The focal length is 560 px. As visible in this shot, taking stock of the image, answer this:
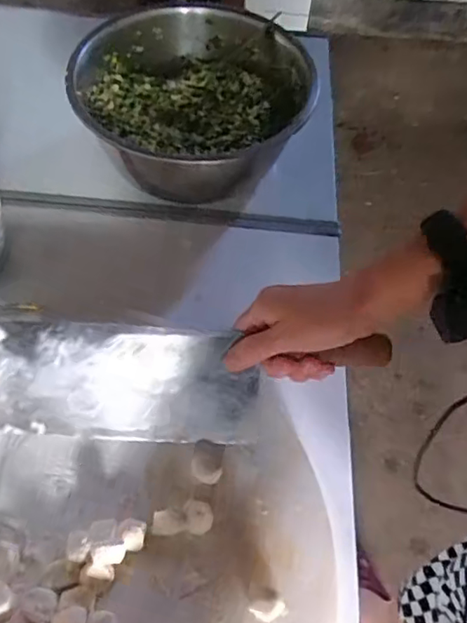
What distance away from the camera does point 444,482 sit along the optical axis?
54.83 inches

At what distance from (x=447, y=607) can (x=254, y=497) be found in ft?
1.904

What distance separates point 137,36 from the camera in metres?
0.678

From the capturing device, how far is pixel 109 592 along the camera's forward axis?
42.2cm

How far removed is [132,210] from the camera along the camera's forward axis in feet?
2.102

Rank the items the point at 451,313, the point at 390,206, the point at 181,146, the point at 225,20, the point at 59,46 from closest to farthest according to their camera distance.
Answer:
the point at 451,313 → the point at 181,146 → the point at 225,20 → the point at 59,46 → the point at 390,206

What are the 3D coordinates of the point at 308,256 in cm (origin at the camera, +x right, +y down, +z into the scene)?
(8.5, -6.4, 64.7)

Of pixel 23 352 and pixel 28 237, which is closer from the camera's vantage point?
pixel 23 352

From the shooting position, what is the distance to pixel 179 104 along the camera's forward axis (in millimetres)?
645

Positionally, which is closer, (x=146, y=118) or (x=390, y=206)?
(x=146, y=118)

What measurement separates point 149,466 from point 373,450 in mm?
1029

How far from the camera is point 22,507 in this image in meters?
0.450

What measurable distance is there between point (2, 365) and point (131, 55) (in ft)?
1.463

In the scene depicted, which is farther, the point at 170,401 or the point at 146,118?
the point at 146,118

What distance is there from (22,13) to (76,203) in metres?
0.398

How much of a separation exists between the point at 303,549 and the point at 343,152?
5.555 feet

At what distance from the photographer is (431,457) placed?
141.1 centimetres

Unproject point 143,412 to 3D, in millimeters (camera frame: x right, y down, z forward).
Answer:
(-76, 83, 473)

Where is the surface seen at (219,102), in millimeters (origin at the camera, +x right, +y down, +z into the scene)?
(-17, -246, 648)

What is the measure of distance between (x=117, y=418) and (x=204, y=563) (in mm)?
130

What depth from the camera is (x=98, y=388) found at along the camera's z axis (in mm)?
468

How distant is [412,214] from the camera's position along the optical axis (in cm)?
194.3

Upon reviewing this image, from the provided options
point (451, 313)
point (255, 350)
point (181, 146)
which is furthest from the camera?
point (181, 146)
